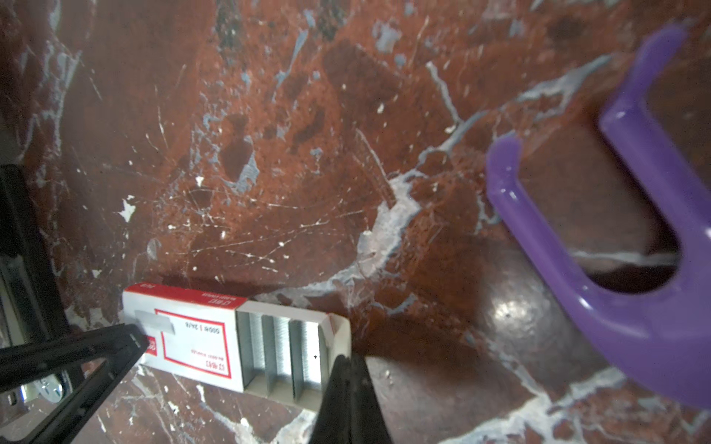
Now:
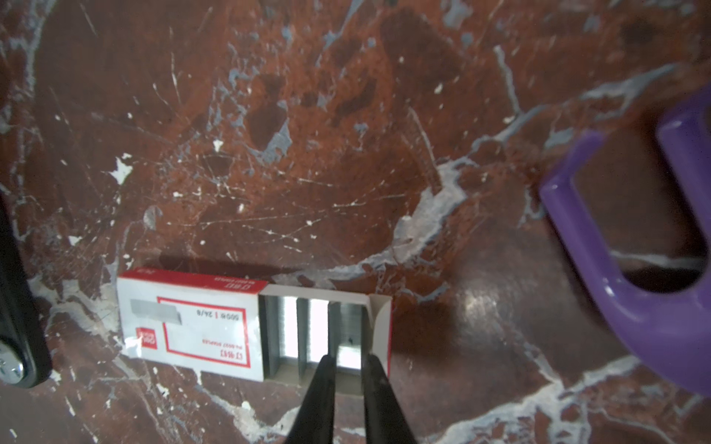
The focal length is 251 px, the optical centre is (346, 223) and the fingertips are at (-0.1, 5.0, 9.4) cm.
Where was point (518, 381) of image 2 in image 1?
[501, 395]
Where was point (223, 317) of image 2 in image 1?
[206, 330]
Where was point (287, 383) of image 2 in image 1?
[272, 399]
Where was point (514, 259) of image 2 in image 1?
[477, 266]
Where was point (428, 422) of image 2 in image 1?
[415, 439]
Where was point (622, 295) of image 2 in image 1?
[589, 297]
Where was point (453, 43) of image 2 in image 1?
[388, 65]
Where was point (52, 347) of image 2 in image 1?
[85, 369]
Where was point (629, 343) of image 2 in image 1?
[605, 351]
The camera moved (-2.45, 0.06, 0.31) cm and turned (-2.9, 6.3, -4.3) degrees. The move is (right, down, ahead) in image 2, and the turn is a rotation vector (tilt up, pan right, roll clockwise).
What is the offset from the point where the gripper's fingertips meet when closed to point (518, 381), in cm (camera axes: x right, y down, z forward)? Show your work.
In image 1: (501, 395)
Lens distortion: small
Corrected for the turn = (501, 395) rotated by (2.9, -6.3, 4.3) degrees = (450, 377)
Parallax in x = 450 − 518 = -68 px
Pixels from centre = 450 − 346 = 104 px
Depth = (focal length × move right − pixels from centre × move ahead) / parallax = (251 × (-2.45) − 104 × 0.31) / (-68) = (-614.95 − 32.24) / (-68) = -647.19 / (-68) = 9.5 cm
Right of the camera ≈ 6.6 cm
Down from the camera ≈ 5.6 cm
Offset = (right, down, depth) − fingertips = (6.6, 5.6, 9.5) − (-0.1, 5.0, 9.4) = (6.7, 0.6, 0.1) cm
Would closing now pinch that exact spot? no
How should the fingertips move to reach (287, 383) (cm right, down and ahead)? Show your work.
In image 1: (272, 399)
Lens distortion: small
Corrected for the turn = (272, 399) rotated by (2.9, -6.3, 4.3) degrees = (231, 380)
Parallax in x = 231 − 287 = -56 px
Pixels from centre = 231 − 346 = -115 px
Depth = (focal length × move right − pixels from centre × move ahead) / parallax = (251 × (-2.45) − (-115) × 0.31) / (-56) = (-614.95 − (-35.65)) / (-56) = -579.3 / (-56) = 10.3 cm
Right of the camera ≈ -2.4 cm
Down from the camera ≈ 6.2 cm
Offset = (right, down, depth) − fingertips = (-2.4, 6.2, 10.3) − (-0.1, 5.0, 9.4) = (-2.3, 1.2, 0.9) cm
Would closing now pinch that exact spot? maybe
